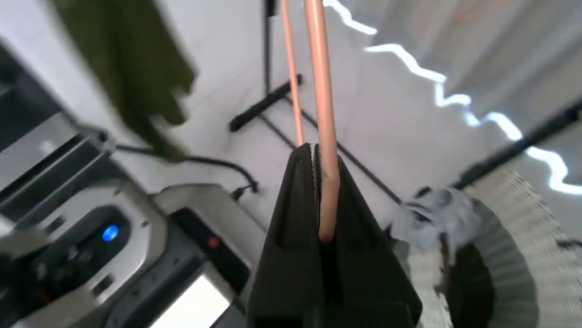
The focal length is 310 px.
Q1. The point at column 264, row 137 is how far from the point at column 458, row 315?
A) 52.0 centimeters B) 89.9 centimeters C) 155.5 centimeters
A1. B

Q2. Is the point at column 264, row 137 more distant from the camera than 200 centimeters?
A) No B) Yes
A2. A

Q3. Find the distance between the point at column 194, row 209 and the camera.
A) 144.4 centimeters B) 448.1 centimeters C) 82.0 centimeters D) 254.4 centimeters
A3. C

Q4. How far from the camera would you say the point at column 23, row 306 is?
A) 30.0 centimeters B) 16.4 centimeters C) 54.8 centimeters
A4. A

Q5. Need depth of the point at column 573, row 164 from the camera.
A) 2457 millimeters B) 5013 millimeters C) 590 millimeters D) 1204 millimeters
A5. D

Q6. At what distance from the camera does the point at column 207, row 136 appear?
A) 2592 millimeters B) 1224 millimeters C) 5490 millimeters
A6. B

